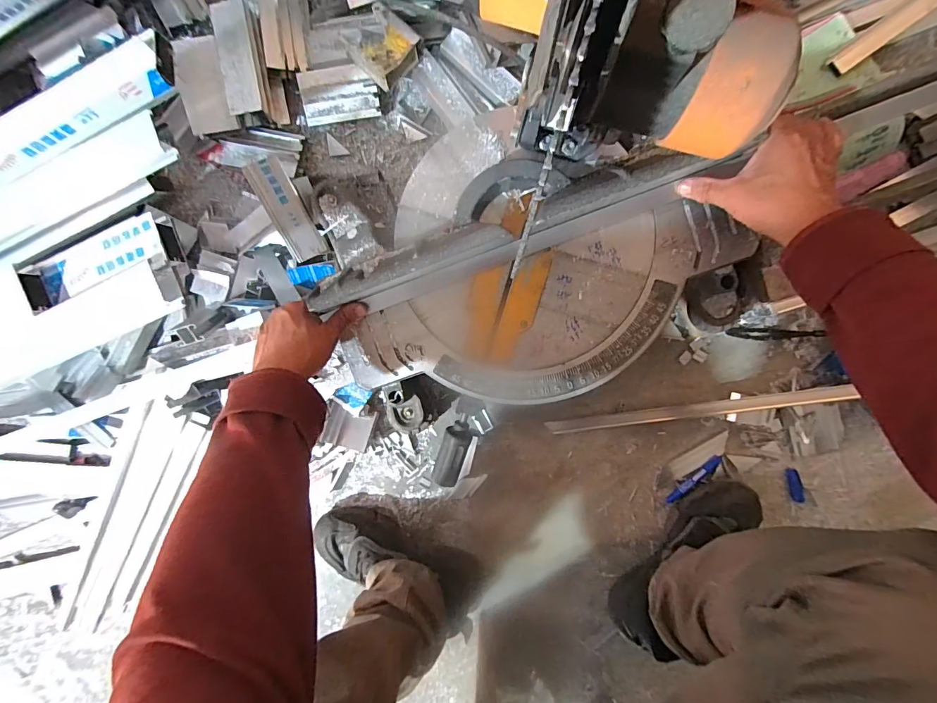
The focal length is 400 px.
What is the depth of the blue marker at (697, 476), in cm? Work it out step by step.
Edge pixels: (665, 502), (722, 457)
Physical size parallel to the image plane ≈ 10.8 cm
Size in the image = √((722 − 665)² + (502 − 457)²) = 73 px
Distance = focal length × physical size / size in the image = 400 × 10.8 / 73 = 59.2 cm
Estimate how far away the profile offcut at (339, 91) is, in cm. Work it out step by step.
Edge pixels: (301, 99), (378, 87)
Physical size parallel to the image plane ≈ 11.0 cm
Size in the image = √((378 − 301)² + (99 − 87)²) = 78 px
Distance = focal length × physical size / size in the image = 400 × 11.0 / 78 = 56.4 cm
